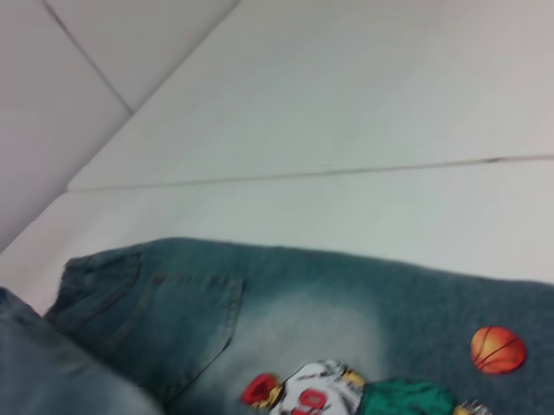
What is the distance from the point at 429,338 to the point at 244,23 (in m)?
0.842

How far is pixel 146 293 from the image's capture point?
49.3cm

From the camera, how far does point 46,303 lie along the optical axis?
598 millimetres

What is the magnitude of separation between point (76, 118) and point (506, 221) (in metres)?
0.761

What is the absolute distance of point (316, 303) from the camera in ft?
1.190

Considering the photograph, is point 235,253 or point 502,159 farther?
point 235,253

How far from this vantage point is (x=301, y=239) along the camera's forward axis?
0.431 m

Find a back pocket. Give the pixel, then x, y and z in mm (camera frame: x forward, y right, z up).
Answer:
[183,321], at (432, -81, -92)

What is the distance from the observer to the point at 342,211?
0.429 metres

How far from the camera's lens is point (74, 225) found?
0.735 meters

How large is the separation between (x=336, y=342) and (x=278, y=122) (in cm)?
34.4

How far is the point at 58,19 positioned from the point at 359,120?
1.952 ft

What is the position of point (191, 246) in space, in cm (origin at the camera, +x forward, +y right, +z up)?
(50.9, -8.8, -3.6)

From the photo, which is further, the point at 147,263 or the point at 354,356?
the point at 147,263

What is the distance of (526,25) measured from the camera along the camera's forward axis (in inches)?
18.86

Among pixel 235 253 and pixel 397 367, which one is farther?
pixel 235 253

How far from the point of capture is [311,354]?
0.332 m

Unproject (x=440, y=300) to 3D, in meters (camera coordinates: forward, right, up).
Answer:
(0.308, 0.093, -0.053)
